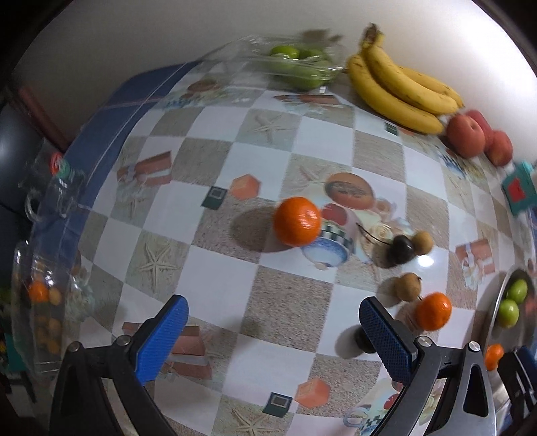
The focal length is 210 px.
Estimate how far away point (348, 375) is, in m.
0.14
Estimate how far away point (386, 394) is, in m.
0.13
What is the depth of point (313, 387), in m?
0.14
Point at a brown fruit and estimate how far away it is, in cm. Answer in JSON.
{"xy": [407, 285], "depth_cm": 14.3}
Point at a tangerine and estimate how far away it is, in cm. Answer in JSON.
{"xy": [297, 221], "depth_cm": 15.1}
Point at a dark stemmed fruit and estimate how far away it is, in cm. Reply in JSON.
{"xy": [399, 249], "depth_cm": 15.6}
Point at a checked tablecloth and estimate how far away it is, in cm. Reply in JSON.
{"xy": [214, 281], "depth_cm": 17.3}
